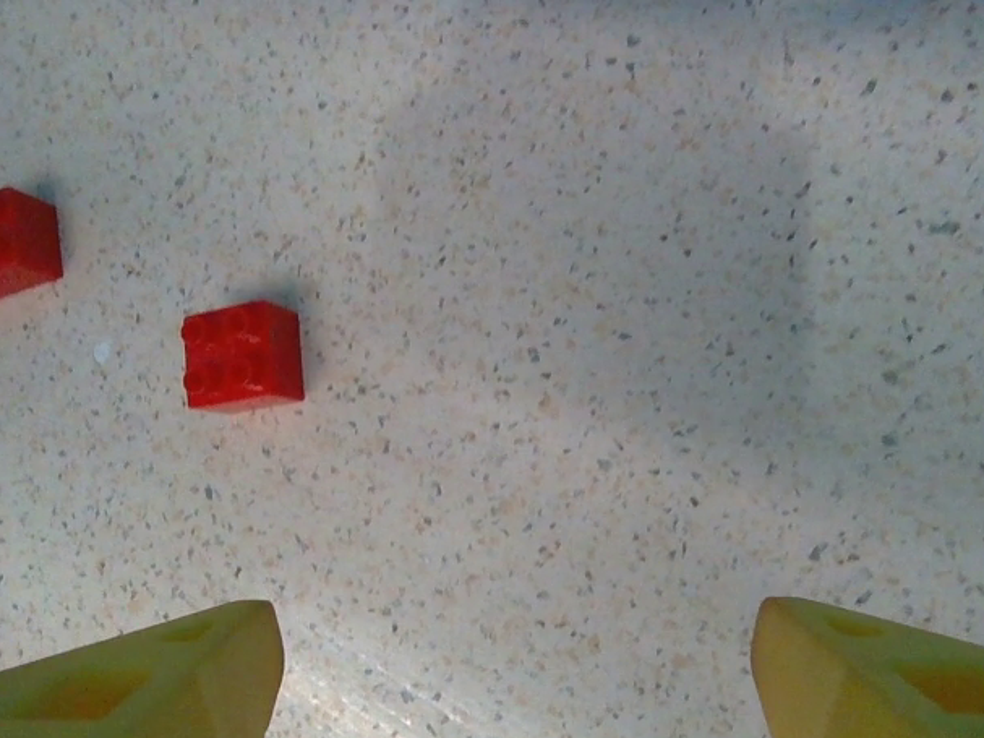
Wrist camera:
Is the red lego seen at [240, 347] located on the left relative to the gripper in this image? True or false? True
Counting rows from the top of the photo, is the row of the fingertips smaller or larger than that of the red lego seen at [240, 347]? Larger
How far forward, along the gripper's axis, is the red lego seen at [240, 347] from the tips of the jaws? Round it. Roughly 0.12 meters
